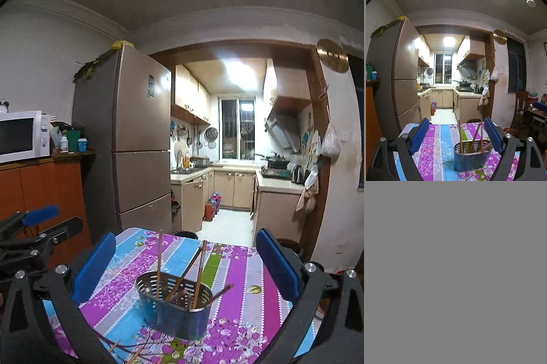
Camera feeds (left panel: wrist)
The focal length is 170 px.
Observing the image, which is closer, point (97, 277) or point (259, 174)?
point (97, 277)

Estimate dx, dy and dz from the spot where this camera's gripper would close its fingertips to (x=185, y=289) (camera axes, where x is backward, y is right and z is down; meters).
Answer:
(-0.175, 0.003, 0.182)

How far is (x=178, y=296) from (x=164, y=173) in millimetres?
1057

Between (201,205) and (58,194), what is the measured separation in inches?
66.45

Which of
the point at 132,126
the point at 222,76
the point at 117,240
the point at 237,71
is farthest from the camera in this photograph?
the point at 222,76

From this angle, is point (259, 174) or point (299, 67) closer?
point (299, 67)

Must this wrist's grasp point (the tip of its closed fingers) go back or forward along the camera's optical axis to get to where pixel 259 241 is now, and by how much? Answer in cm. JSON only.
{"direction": "back", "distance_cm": 2.1}

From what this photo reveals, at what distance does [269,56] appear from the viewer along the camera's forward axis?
3.791ft

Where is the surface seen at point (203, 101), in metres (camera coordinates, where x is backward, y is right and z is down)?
(-2.899, 0.397, -1.486)

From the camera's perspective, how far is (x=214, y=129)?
11.185 ft

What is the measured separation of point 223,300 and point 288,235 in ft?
4.803

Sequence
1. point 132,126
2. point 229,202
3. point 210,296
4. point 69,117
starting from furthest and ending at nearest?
point 229,202
point 69,117
point 132,126
point 210,296

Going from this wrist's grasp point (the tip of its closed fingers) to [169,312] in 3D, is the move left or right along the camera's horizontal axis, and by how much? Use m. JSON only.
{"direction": "left", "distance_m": 0.029}

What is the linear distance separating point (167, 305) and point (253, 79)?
305.8 centimetres

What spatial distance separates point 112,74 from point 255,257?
120.4 centimetres

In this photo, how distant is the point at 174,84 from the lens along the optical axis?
1.848 meters

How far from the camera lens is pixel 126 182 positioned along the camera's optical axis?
37.97 inches

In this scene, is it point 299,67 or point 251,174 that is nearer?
point 299,67

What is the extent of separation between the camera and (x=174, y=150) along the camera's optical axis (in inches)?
109.41

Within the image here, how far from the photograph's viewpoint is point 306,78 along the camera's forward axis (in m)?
1.097

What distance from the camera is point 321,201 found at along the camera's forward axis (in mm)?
1056

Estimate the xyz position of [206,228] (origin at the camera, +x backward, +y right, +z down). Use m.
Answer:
(-2.433, 0.352, 0.680)

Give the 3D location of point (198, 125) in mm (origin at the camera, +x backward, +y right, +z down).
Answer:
(-3512, 344, -1207)

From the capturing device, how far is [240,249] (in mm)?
617

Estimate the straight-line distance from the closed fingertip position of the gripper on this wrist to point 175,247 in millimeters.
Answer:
573

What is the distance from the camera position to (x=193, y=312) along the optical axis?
0.219 meters

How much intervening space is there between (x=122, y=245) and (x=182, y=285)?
430 mm
